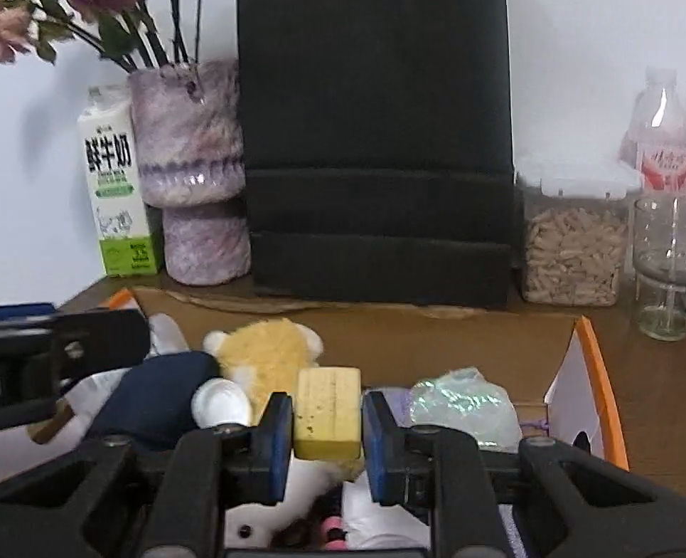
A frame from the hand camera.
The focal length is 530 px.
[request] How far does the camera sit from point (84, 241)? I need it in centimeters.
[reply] 74.8 centimeters
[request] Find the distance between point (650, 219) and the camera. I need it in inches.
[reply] 16.1 inches
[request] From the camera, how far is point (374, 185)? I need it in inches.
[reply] 18.5 inches
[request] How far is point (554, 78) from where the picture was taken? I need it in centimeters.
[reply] 48.3 centimeters
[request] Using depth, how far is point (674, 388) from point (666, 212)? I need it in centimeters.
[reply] 16.6 centimeters
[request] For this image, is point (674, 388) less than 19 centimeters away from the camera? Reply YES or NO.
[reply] NO
